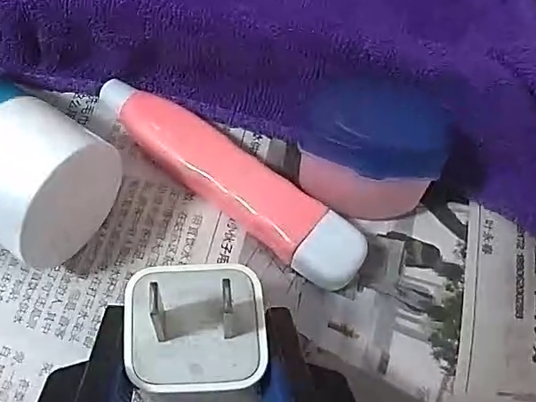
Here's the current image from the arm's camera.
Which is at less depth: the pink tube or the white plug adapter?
the white plug adapter
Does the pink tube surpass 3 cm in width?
no
